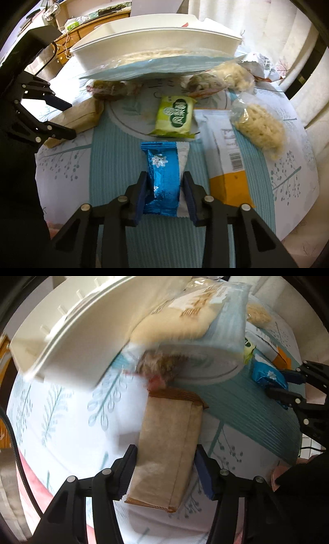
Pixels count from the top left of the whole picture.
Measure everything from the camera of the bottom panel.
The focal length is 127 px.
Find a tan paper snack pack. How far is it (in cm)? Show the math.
Position in the image: (171, 451)
Opposite edges: (138, 442), (194, 455)
Span in the image = √((194 − 138)² + (455 − 442)²) = 57 px
True span ≈ 5.1 cm
Distance = focal length × true span ÷ span in the image = 127 × 5.1 ÷ 57 = 11.4 cm
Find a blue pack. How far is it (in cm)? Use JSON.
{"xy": [269, 377], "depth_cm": 10.6}
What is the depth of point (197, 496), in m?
0.118
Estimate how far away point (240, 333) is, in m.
0.056
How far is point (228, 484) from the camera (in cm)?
6.3
